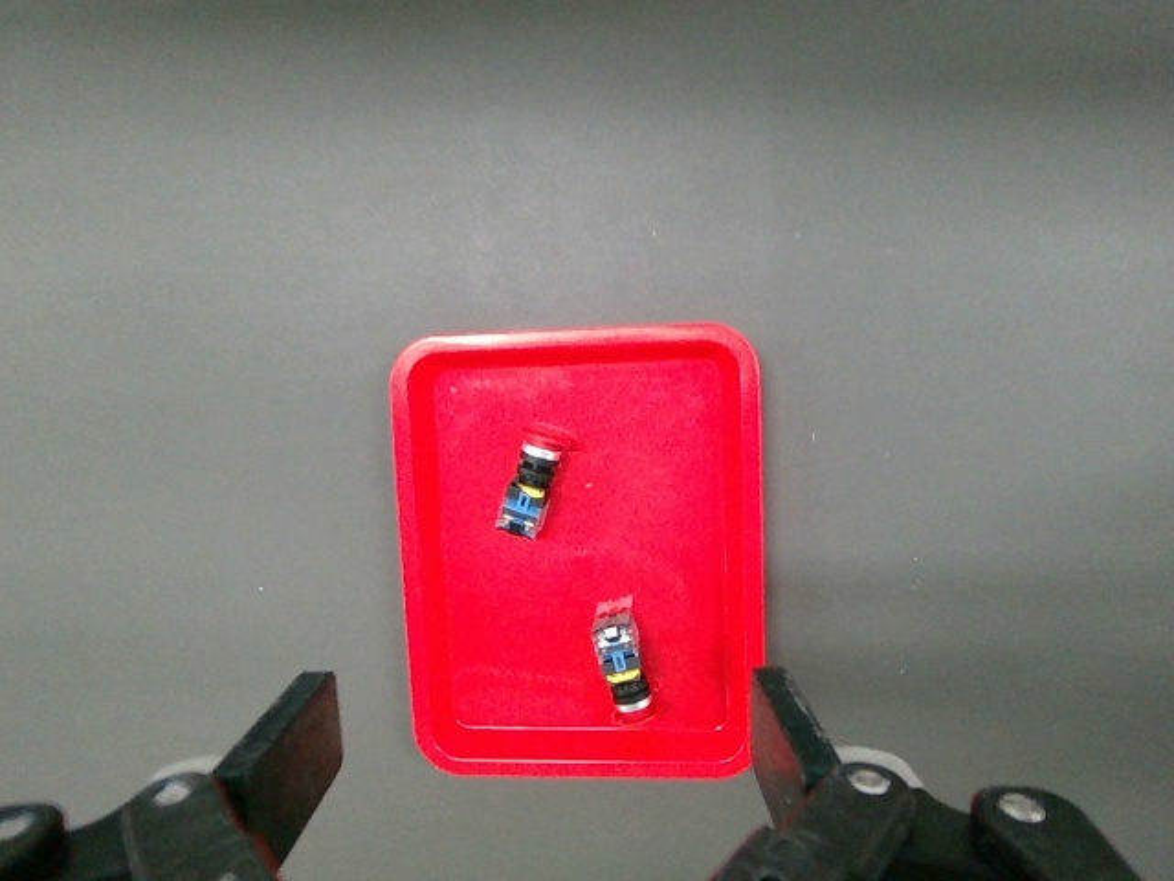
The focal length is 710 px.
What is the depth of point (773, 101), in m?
0.501
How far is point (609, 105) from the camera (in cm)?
51.2
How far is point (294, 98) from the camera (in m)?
0.533
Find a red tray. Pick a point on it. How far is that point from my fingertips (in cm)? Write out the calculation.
Where the fingertips would meet: at (548, 717), depth ≈ 16.4 cm
Red tray: at (653, 408), depth ≈ 52.6 cm
Ahead = object depth - fingertip depth = 52.6 - 16.4 = 36.2 cm
Right of the fingertips ≈ 5.6 cm
Down from the fingertips ≈ -9.2 cm
Straight-line distance = √(ahead² + right² + down²) = √(36.2² + 5.6² + (-9.2)²) = 37.8 cm
